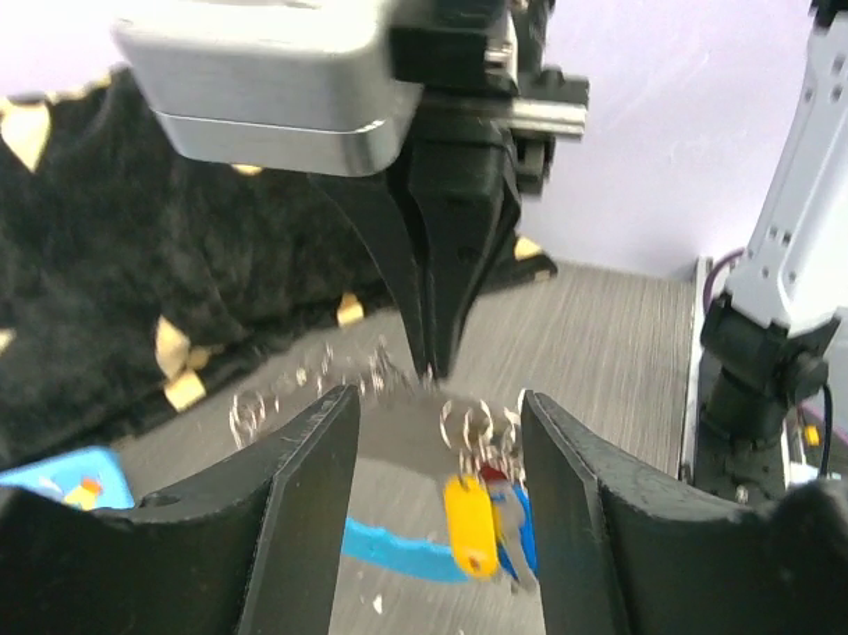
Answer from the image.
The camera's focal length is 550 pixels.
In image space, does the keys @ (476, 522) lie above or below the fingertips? The keys @ (476, 522) appears below the fingertips in the 2D image.
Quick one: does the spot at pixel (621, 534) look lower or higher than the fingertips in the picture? The spot at pixel (621, 534) is lower in the picture.
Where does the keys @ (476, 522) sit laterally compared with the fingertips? Close to 1.6 cm right.
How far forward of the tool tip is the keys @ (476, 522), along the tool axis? Close to 0.7 cm.
